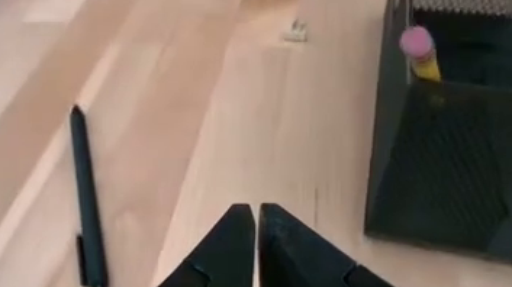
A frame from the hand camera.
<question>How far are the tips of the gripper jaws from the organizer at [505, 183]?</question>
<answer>12.9 cm</answer>
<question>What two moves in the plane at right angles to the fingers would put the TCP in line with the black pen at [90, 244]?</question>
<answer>Left: 7.1 cm, then down: 7.4 cm</answer>
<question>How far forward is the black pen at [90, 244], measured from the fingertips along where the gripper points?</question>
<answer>11.3 cm</answer>
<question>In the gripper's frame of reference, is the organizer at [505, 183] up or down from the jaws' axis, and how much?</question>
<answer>Down: 2.1 cm</answer>
